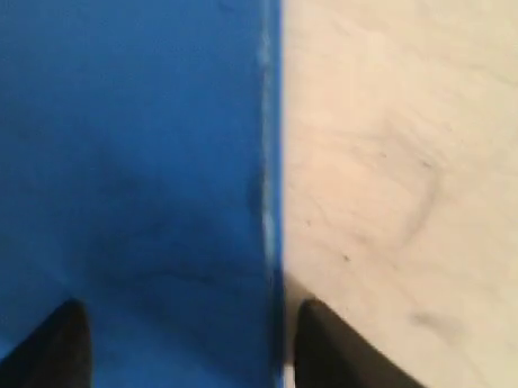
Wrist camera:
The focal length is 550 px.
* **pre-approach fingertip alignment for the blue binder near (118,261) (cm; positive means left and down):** (+1.6, -1.7)
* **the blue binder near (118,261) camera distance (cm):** 11.8
